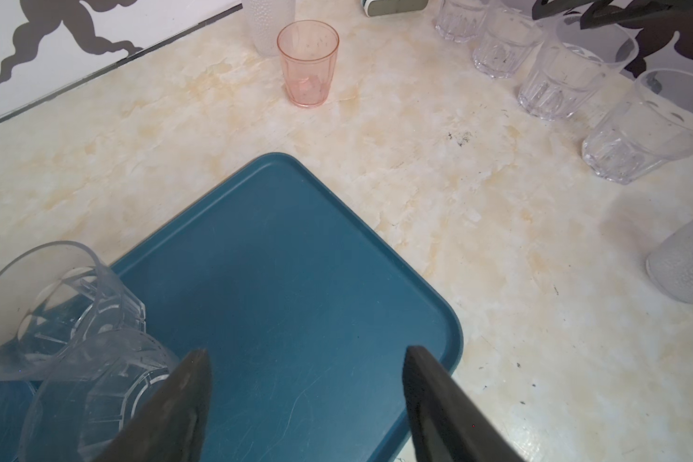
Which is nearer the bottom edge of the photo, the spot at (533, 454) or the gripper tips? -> The spot at (533, 454) is closer to the bottom edge than the gripper tips.
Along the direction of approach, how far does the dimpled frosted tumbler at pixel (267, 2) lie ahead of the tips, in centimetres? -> 39.3 centimetres more.
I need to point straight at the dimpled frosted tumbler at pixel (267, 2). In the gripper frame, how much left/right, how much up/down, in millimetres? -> Move 40 millimetres to the left and 103 millimetres up.
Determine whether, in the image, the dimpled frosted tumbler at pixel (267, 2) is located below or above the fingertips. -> In the image, the dimpled frosted tumbler at pixel (267, 2) is above the fingertips.
